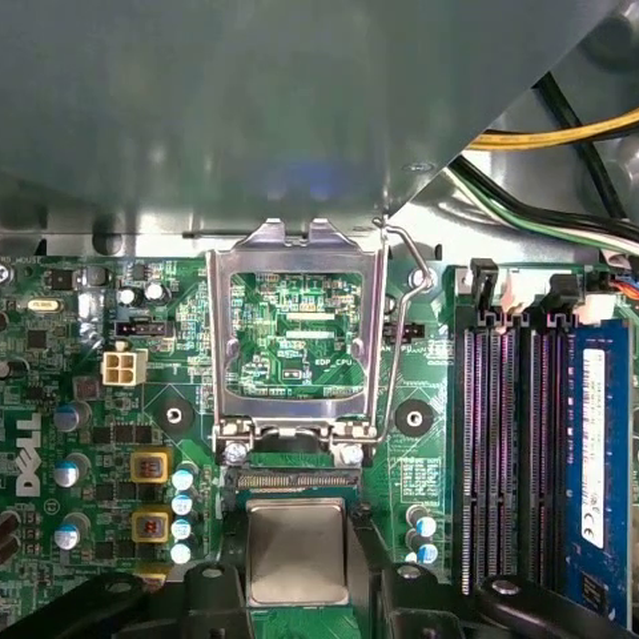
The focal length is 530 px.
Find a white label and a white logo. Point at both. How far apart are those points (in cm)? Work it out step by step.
White label: pixel (594, 356), depth ~ 14.4 cm
White logo: pixel (25, 459), depth ~ 16.5 cm
Offset in the image plane ~ 17.0 cm
Depth offset = 16.5 - 14.4 = 2.1 cm
Straight-line distance = sqrt(offset in the image plane**2 + depth offset**2) = sqrt(17.0**2 + 2.1**2) = 17.1 cm
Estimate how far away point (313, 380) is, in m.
0.165
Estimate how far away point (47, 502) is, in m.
0.165
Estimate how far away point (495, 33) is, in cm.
5.3
